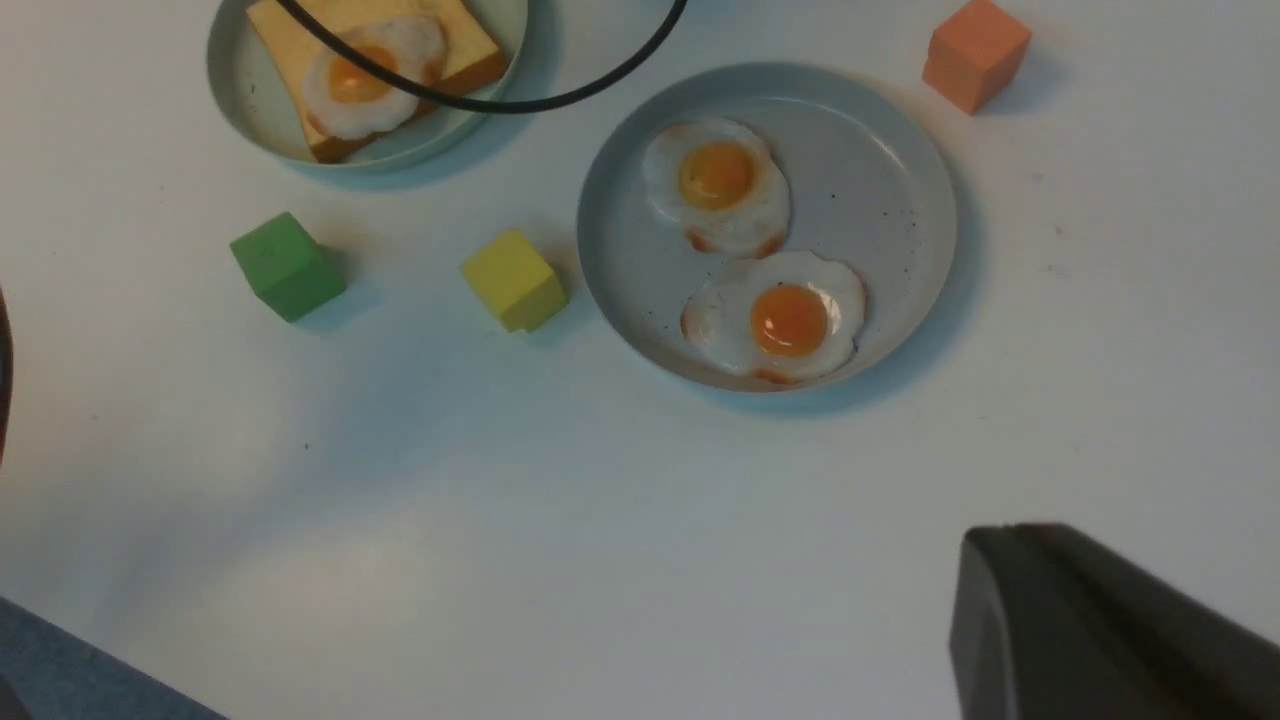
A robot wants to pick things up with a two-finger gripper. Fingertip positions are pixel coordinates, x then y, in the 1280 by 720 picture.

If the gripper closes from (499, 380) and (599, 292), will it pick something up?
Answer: No

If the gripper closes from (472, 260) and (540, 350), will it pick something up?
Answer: Yes

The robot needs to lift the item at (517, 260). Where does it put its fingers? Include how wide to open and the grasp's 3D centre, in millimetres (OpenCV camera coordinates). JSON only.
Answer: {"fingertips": [[473, 328], [564, 261]], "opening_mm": 57, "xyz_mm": [-71, -41, 457]}

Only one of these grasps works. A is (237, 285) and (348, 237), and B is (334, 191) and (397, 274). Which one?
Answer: A

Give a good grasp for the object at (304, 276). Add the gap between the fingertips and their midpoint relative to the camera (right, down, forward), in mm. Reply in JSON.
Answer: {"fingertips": [[248, 304], [348, 246]], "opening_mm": 58, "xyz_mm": [-187, -53, 473]}

